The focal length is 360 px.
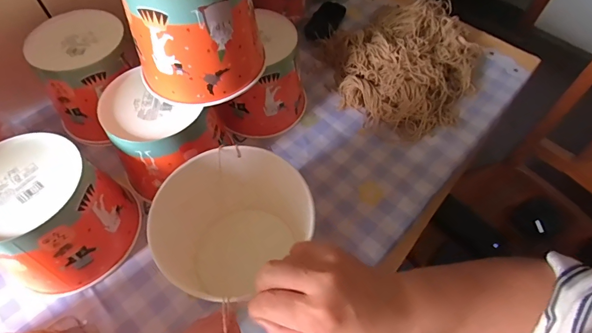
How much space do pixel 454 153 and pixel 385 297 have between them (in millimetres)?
366

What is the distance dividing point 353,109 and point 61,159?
0.426m

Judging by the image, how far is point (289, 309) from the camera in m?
0.251

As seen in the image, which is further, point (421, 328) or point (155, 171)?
point (155, 171)

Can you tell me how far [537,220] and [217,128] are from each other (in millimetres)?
709

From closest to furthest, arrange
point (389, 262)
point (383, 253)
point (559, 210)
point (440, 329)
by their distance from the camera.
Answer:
point (440, 329)
point (383, 253)
point (389, 262)
point (559, 210)

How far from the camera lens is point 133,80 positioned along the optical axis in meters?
0.459

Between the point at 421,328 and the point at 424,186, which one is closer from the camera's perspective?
the point at 421,328

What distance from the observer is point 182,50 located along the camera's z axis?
371 mm

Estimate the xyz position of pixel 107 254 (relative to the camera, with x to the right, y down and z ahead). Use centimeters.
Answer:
(-23.5, 10.9, 44.9)

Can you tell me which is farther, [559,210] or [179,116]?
[559,210]

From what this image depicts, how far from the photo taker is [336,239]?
0.482 metres

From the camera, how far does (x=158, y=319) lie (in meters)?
0.431

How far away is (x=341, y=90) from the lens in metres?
0.601

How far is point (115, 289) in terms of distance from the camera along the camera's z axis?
0.452m

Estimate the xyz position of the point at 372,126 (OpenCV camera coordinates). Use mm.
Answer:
(127, -68, 586)

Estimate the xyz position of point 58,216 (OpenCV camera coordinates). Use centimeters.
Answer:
(-24.4, 5.1, 36.8)

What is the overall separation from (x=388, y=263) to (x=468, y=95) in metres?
0.327

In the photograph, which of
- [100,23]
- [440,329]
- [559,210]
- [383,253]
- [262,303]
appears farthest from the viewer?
[559,210]

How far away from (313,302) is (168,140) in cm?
26.8

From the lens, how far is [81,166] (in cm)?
39.0

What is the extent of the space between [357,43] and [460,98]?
0.206 meters

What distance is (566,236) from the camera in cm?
82.0
